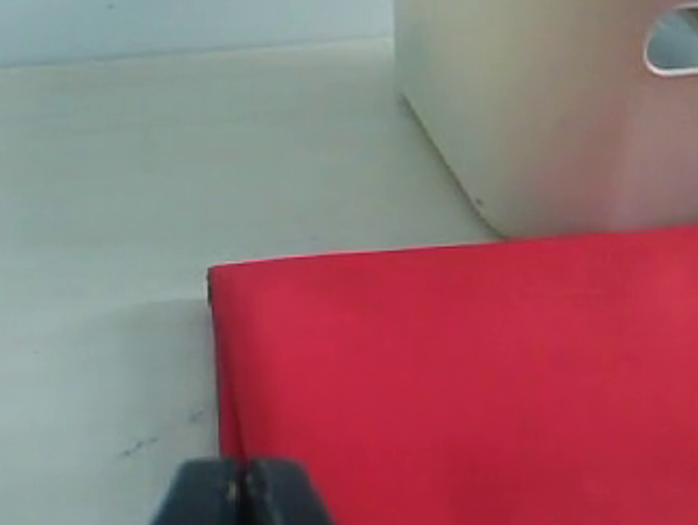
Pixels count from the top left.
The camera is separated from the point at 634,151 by 44 centimetres.
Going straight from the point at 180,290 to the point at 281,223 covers 7 centimetres.
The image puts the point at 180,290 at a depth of 45 centimetres.
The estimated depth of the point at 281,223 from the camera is 50 centimetres.
